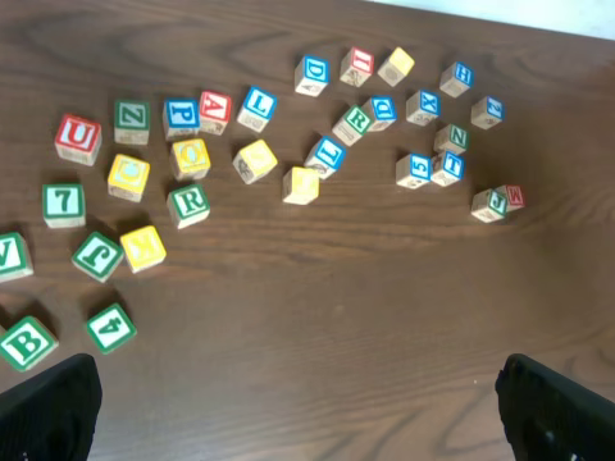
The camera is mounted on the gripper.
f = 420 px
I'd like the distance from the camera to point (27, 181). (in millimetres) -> 357 millimeters.
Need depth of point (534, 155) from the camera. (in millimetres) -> 651 millimeters.
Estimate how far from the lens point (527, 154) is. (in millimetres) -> 645 millimeters.
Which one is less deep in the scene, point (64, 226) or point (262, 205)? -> Point (64, 226).
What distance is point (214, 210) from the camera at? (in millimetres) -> 421 millimeters.
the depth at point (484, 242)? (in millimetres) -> 564 millimeters.
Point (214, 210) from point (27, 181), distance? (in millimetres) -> 167 millimeters.
